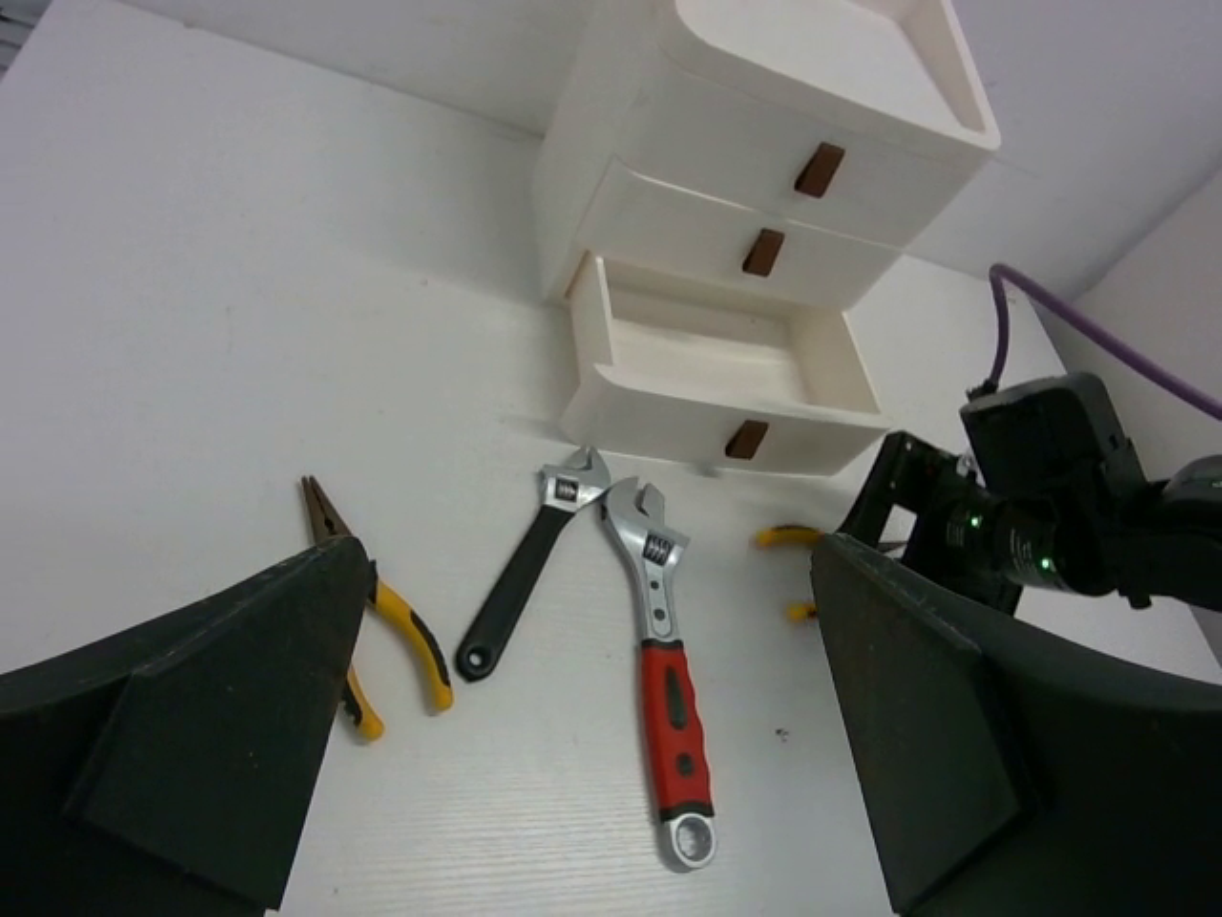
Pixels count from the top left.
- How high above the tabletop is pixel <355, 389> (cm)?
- about 0.0 centimetres
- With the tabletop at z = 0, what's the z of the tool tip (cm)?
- about 29.3 centimetres
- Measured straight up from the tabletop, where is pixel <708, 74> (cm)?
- about 22.1 centimetres
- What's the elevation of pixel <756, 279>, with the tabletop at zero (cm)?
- about 8.4 centimetres
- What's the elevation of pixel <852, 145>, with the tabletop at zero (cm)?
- about 21.0 centimetres
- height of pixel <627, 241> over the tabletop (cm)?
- about 8.8 centimetres
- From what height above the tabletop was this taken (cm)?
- about 41.8 centimetres
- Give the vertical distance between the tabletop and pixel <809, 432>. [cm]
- about 5.7 centimetres
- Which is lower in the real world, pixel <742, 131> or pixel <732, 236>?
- pixel <732, 236>
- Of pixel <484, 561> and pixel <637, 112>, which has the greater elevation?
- pixel <637, 112>
